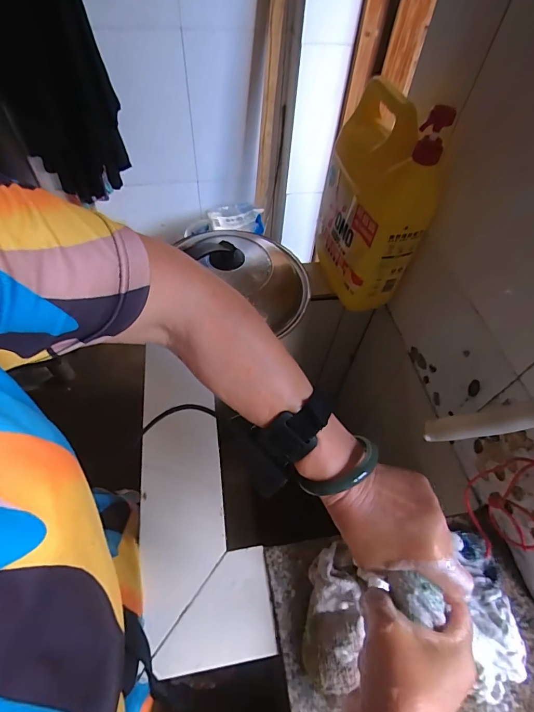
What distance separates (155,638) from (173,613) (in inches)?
1.10

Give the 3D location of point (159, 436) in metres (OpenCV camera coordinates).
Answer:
(-0.149, 0.111, 0.512)

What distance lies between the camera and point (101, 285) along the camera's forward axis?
0.201 metres

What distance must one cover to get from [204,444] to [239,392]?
0.268m

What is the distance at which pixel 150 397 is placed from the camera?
0.577 m

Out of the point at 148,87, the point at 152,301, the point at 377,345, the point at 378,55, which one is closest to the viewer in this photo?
the point at 152,301

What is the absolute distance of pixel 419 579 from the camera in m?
0.267

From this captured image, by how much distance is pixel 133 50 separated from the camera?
3.239 ft

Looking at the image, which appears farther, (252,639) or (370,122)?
(370,122)

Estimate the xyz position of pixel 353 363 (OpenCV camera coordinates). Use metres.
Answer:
(0.208, 0.018, 0.890)

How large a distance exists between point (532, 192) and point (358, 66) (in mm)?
986

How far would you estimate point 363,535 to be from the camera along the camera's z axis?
27.3cm

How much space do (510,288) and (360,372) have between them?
1.162ft

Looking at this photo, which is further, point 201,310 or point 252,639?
point 252,639

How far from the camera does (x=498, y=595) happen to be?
0.407 m

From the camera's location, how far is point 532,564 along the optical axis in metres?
0.440

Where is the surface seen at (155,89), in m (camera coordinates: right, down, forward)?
(-0.334, -0.794, 1.105)

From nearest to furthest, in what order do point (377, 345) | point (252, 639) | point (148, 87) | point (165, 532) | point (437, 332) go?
1. point (252, 639)
2. point (165, 532)
3. point (437, 332)
4. point (377, 345)
5. point (148, 87)

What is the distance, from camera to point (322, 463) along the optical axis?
27.8cm

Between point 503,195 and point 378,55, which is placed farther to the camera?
point 378,55

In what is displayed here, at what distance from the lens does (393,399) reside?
855 mm

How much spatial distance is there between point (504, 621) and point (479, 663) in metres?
0.050

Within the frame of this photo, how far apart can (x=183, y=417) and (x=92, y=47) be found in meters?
0.955
